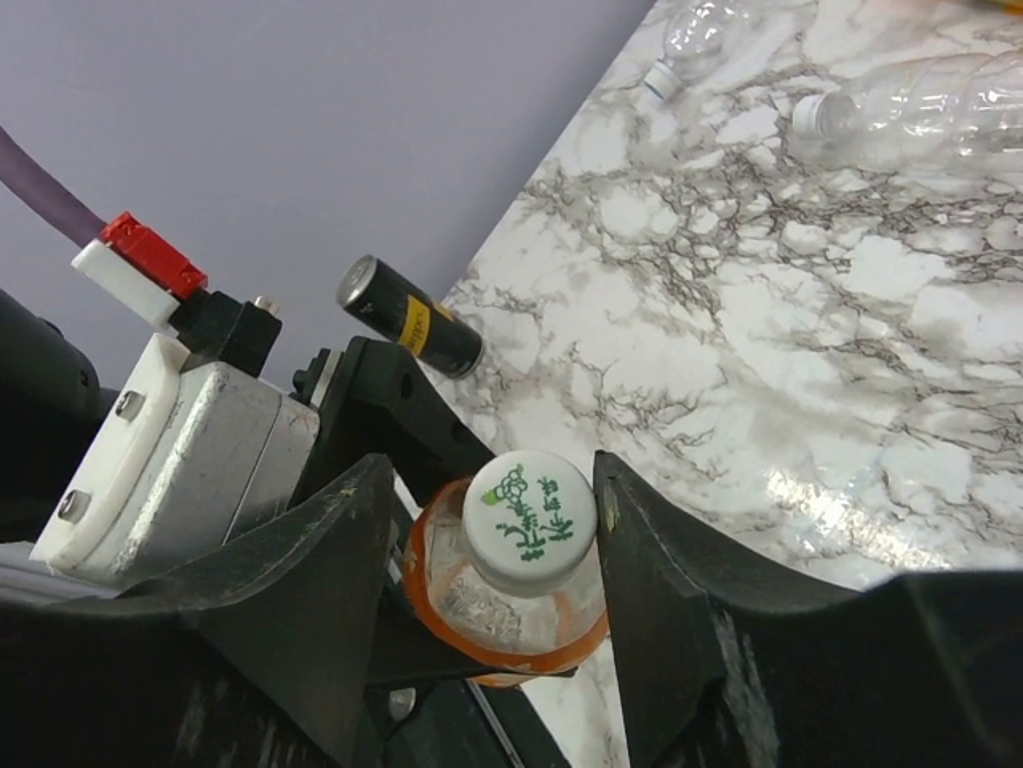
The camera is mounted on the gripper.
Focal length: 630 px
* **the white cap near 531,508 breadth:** 2.9 cm.
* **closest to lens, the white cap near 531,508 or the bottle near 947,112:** The white cap.
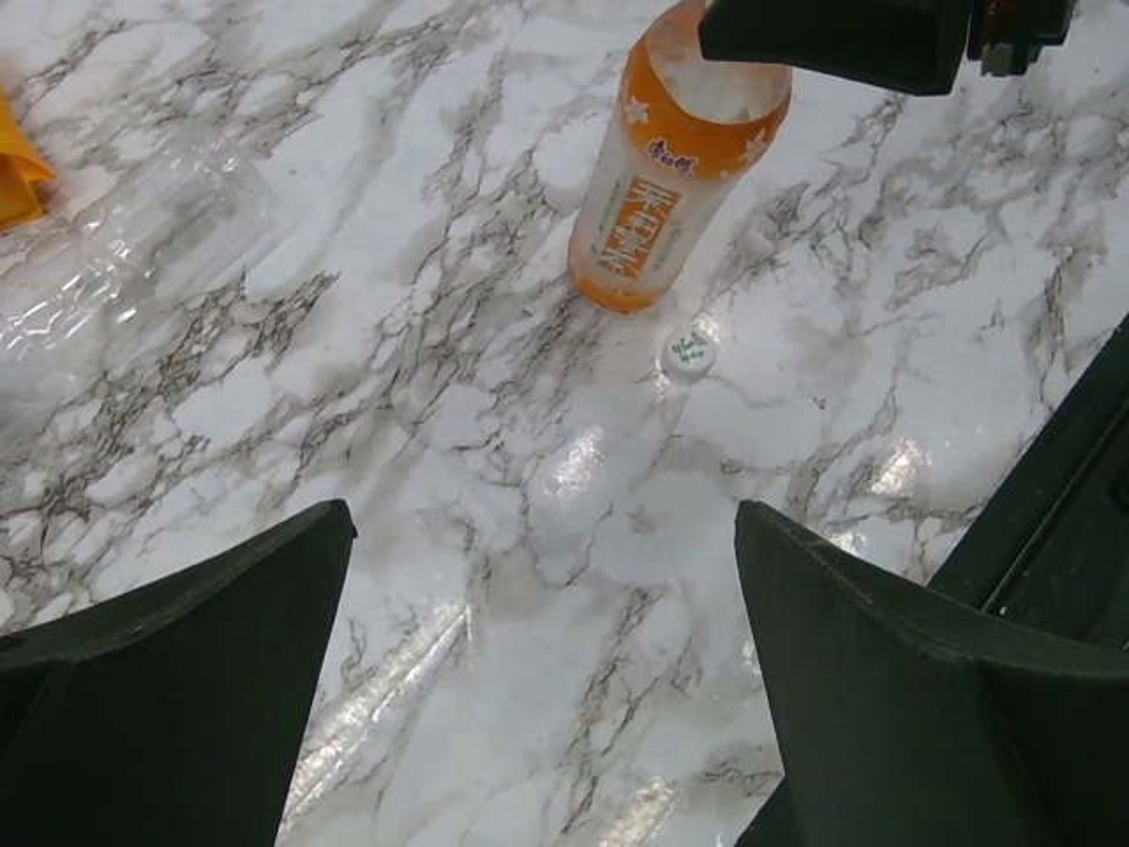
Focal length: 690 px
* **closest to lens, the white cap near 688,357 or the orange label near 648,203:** The orange label.
